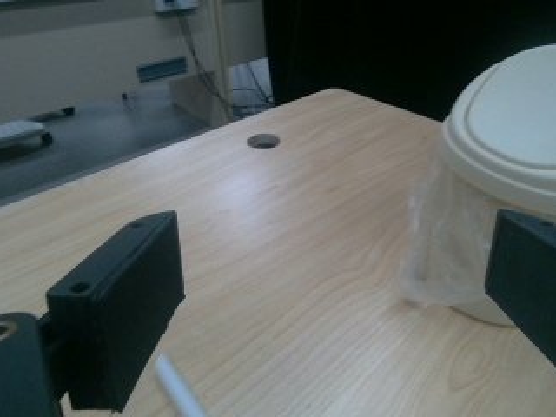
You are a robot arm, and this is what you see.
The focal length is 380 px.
[request] Estimate depth: pixel (357, 49). [mm]
[reply] 1394 mm
[request] Can you estimate how far pixel (343, 230) is from pixel (482, 263) in mm?
[reply] 160 mm
[request] Which sits further from the lens, pixel (218, 191) or pixel (504, 390)?
[reply] pixel (218, 191)
